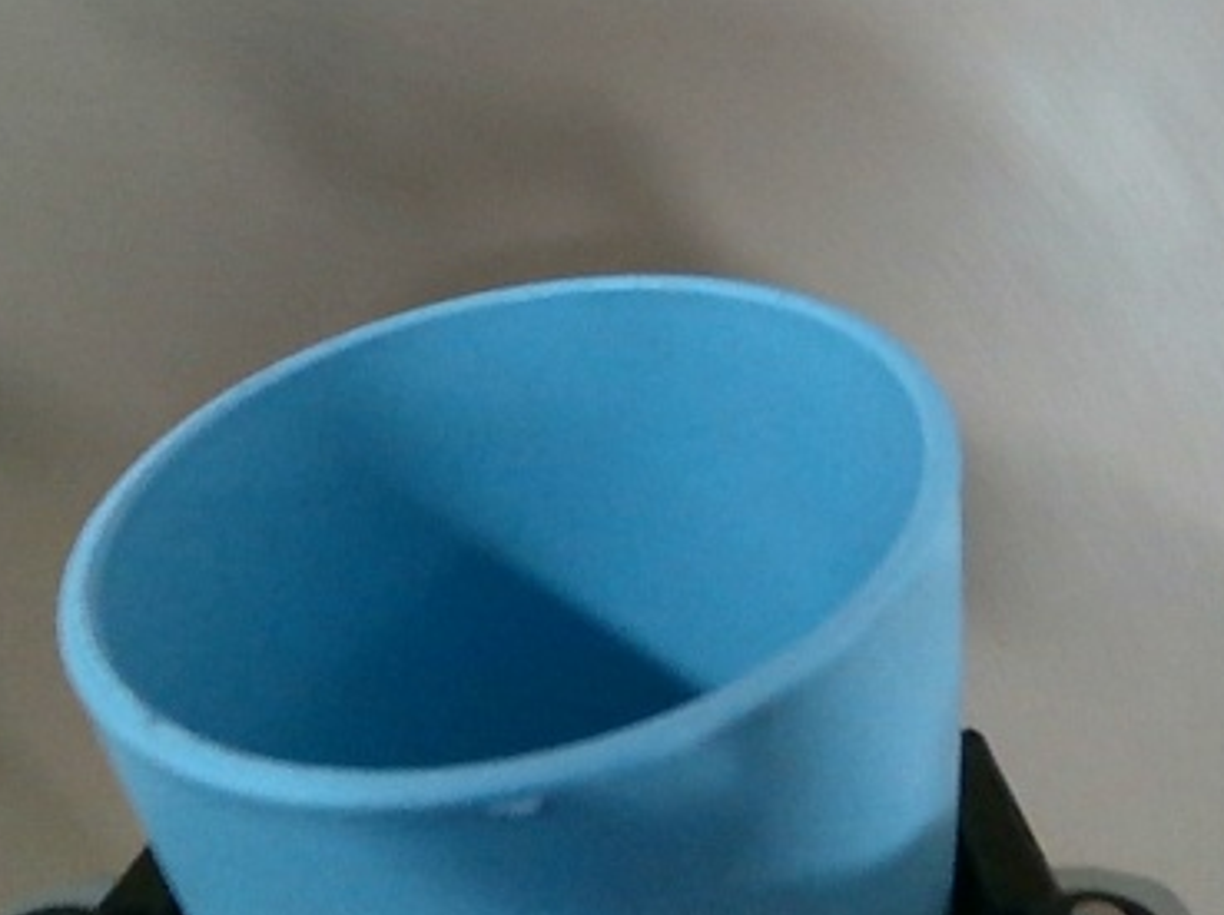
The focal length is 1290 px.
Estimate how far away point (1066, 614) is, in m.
0.213
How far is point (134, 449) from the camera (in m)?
0.221
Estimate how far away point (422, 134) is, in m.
0.207
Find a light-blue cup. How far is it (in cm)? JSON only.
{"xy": [515, 644], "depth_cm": 15.2}
